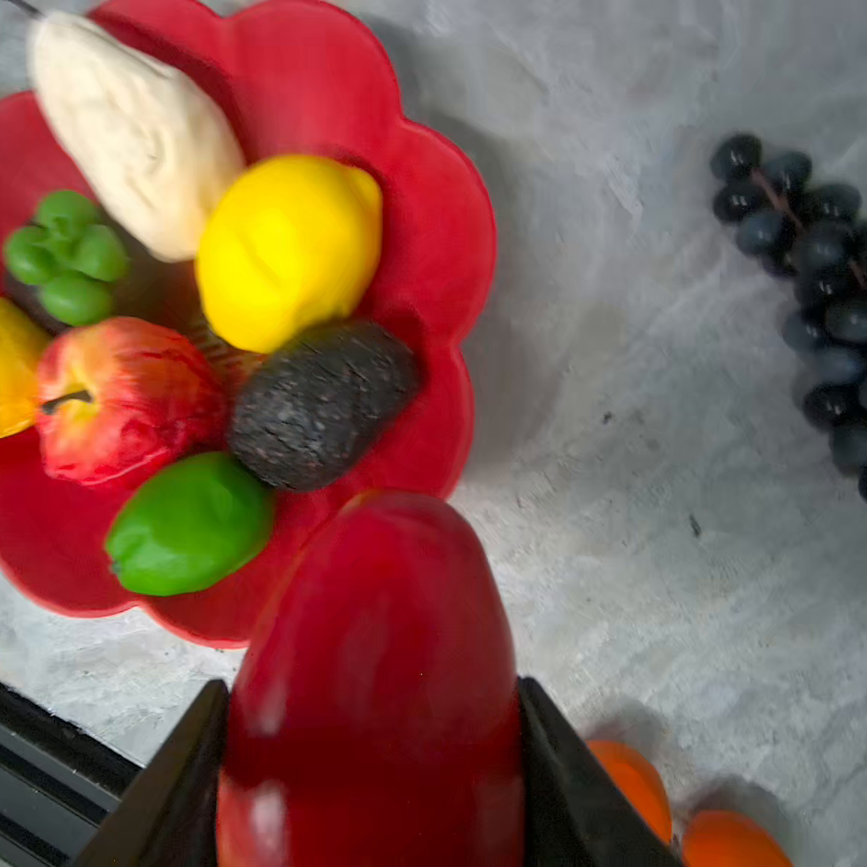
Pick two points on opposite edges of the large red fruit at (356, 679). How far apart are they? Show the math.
Real size ≈ 4.6 cm
Opposite edges: (236, 679), (515, 679)
Size in pixels = 515 − 236 = 279 px
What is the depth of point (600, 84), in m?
0.23
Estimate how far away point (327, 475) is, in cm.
19.0
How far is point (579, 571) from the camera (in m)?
0.23
